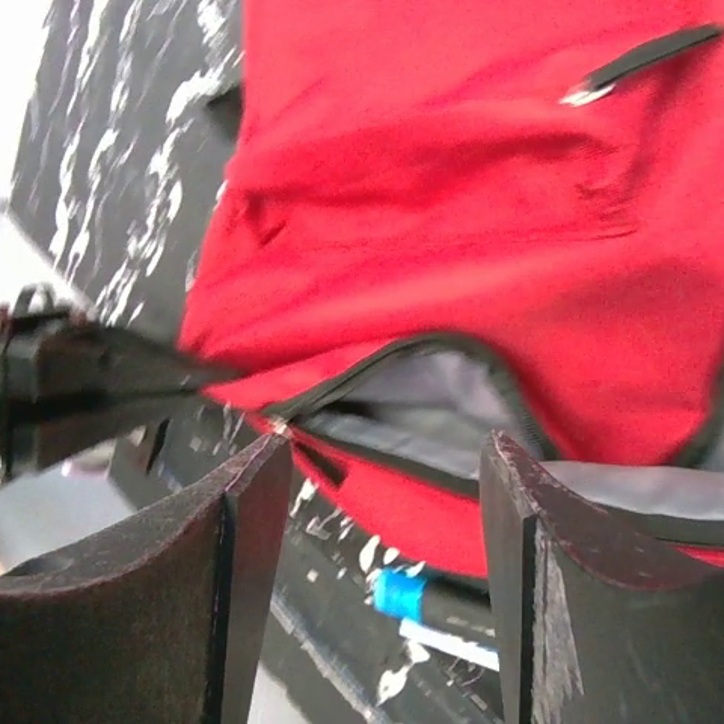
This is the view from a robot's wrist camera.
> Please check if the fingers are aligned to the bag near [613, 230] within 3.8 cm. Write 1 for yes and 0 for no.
0
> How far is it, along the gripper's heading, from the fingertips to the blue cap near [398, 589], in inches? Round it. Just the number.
3
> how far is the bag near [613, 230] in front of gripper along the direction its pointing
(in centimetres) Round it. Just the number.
11
